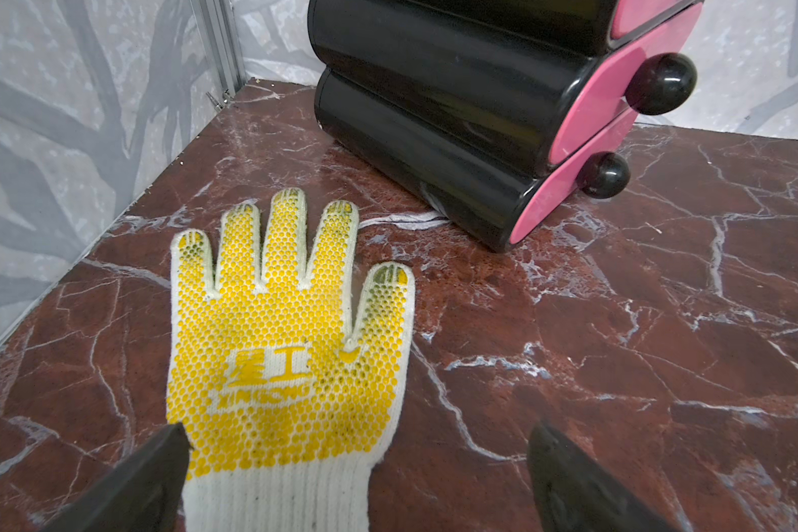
sideways and up-down fingertip shift to the black knob at 666,77 (centimetres; use signs: + is right and up): (+17, +8)
the yellow work glove left/right of gripper: left
end effector approach distance the yellow work glove (centimetres): 6
